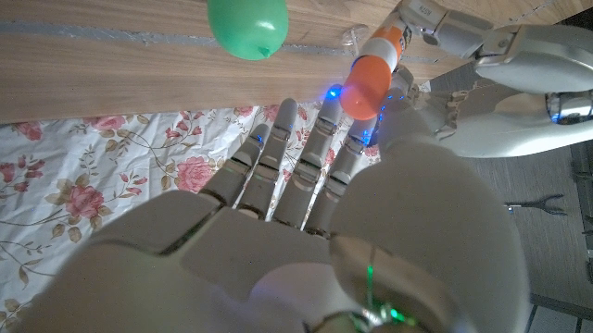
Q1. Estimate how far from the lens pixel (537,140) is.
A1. Around 15.6 centimeters

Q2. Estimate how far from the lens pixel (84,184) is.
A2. Around 39.6 centimeters

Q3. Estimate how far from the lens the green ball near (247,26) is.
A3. Around 16.9 centimeters

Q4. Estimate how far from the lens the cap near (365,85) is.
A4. Around 11.7 centimeters

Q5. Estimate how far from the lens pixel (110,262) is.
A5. Around 5.1 centimeters

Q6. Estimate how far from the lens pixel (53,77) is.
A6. Around 26.7 centimeters

